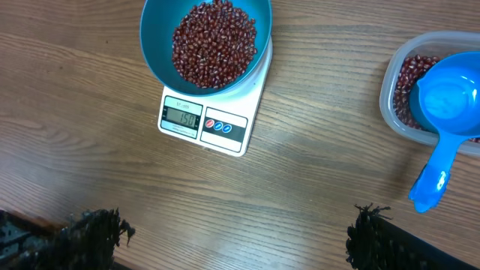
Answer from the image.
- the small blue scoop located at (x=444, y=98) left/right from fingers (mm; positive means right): +242
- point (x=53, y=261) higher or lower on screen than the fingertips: lower
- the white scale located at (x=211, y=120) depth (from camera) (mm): 375
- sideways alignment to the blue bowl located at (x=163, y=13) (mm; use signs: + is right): -103
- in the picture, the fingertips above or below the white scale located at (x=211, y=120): below
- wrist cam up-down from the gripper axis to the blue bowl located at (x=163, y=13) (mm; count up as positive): +83
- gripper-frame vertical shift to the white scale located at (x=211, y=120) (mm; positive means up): -66
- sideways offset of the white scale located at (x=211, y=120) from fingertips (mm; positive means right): -43
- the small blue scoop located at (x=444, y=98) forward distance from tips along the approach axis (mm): 206
